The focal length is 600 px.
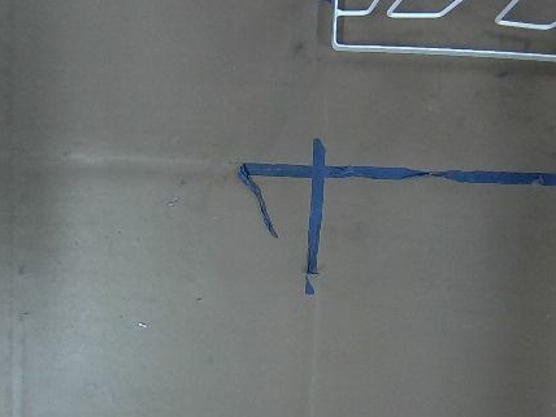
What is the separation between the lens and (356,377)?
0.504m

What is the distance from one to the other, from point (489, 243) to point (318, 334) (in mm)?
158

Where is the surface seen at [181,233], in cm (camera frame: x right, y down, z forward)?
(-8.0, 2.0, 49.7)

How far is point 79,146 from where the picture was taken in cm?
49.3

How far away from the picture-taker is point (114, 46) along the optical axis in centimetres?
49.1

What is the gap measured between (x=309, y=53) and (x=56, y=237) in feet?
0.839

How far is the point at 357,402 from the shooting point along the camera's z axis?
0.505 metres

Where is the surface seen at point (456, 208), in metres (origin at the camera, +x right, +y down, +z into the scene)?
(0.145, 0.000, 0.501)

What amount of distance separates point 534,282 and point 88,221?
371mm

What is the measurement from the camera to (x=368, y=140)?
0.497m

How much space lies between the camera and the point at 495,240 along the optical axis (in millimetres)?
503

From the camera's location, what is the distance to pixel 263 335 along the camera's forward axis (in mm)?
501

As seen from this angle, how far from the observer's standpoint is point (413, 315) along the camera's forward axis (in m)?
0.503

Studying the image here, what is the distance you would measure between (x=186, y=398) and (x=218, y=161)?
20.2 centimetres

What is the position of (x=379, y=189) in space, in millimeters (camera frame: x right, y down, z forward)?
(83, -16, 499)

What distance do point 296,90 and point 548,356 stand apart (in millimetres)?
303

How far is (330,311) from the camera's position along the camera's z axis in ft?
1.645

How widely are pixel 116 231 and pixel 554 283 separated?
36.3 centimetres
